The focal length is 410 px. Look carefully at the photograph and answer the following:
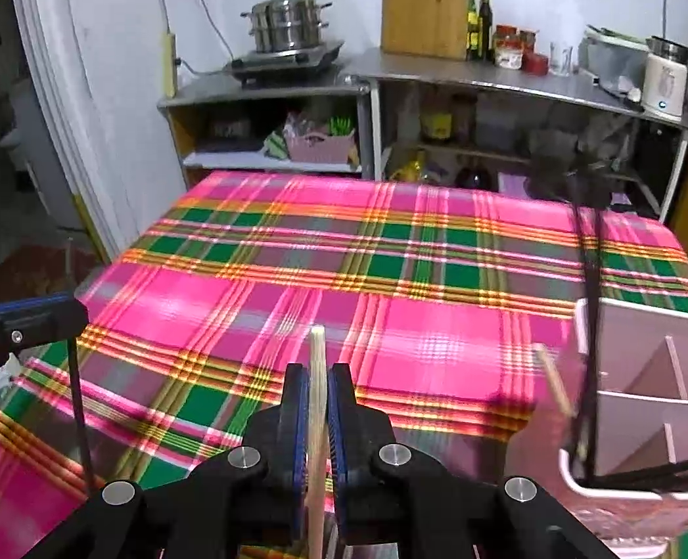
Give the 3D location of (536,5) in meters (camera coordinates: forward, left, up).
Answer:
(1.100, -0.724, 0.985)

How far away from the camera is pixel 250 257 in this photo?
0.46m

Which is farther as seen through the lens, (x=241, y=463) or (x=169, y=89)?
(x=169, y=89)

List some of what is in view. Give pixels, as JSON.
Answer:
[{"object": "pink utensil holder", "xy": [669, 412]}, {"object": "pale wooden chopstick", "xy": [317, 426]}]

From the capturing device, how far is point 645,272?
0.40 m

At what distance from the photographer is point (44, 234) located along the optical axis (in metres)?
1.88

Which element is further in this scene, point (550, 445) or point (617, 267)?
point (617, 267)

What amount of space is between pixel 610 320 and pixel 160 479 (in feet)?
1.06

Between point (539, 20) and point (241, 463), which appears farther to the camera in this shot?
point (539, 20)

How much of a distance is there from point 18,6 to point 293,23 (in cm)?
93.4

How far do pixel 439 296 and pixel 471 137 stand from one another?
121.6cm

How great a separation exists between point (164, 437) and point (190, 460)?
0.107 feet

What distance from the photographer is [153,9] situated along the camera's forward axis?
1.04 m

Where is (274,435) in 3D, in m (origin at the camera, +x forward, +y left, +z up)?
(0.087, 0.016, -0.036)

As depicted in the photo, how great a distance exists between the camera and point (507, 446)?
26.7 centimetres

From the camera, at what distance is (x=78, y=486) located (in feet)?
0.80

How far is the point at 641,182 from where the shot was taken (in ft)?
3.92

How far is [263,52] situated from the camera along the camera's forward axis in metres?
1.18
